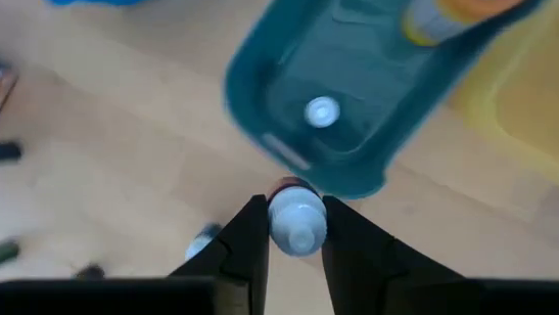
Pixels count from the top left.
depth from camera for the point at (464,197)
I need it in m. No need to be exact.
0.23 metres
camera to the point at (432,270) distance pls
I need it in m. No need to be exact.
0.06 metres
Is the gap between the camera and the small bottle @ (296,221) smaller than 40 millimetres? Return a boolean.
false
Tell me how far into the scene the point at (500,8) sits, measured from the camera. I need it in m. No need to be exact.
0.14 metres
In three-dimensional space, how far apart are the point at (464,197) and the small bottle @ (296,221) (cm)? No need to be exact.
18 centimetres
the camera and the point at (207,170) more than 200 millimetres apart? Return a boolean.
true
